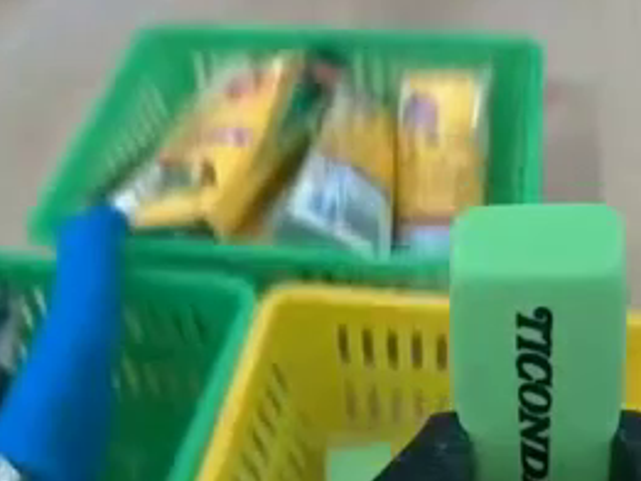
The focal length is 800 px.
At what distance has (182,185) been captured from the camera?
255mm

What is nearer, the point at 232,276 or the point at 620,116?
the point at 232,276

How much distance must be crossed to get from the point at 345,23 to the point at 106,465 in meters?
0.253

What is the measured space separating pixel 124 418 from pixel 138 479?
0.024 m

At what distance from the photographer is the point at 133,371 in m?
0.264

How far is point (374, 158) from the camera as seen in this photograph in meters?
0.277

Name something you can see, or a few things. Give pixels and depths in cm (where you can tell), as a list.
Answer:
- yellow plastic mesh tray (399, 384)
- short light-green rectangular stick (539, 430): 9.1 cm

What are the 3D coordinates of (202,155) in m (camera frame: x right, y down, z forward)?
(-0.035, -0.026, 0.259)

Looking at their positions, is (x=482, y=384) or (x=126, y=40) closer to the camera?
(x=482, y=384)

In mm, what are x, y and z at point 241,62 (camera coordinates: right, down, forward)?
(-27, -66, 311)

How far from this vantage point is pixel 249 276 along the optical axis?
23.2cm

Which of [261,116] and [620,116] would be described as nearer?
[261,116]

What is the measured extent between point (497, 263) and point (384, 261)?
13.4cm

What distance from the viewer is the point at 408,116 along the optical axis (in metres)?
0.287

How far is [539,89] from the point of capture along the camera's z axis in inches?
10.62

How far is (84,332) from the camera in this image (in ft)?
0.686

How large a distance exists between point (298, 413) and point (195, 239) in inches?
2.38

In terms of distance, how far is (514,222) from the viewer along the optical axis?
0.094 m
